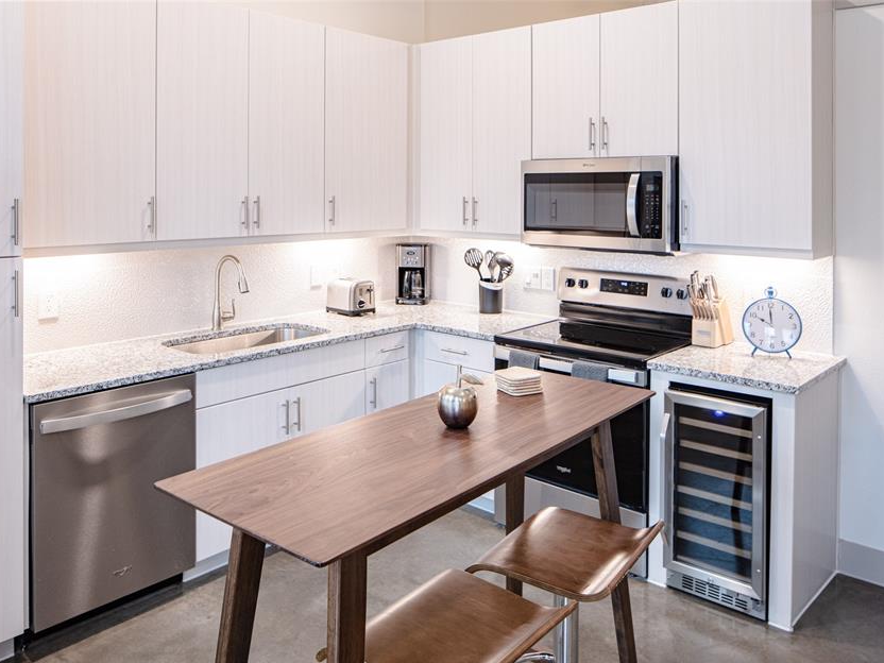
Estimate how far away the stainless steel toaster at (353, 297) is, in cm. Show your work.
Edges: (325, 297), (375, 297)
Physical size ≈ 26.2 cm
Apparent size = 375 − 325 = 50 px
Focal length ≈ 800 px
Depth = focal length × physical size ÷ apparent size = 800 × 26.2 ÷ 50 = 419.2 cm
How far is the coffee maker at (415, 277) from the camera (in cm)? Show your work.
Edges: (413, 242), (412, 304)
Physical size ≈ 36.0 cm
Apparent size = √((413 − 412)² + (304 − 242)²) = 62 px
Depth = focal length × physical size ÷ apparent size = 800 × 36.0 ÷ 62 = 464.5 cm
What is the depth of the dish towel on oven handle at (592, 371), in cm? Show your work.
Edges: (571, 368), (608, 373)
Physical size ≈ 15.9 cm
Apparent size = √((608 − 571)² + (373 − 368)²) = 37 px
Depth = focal length × physical size ÷ apparent size = 800 × 15.9 ÷ 37 = 343.8 cm
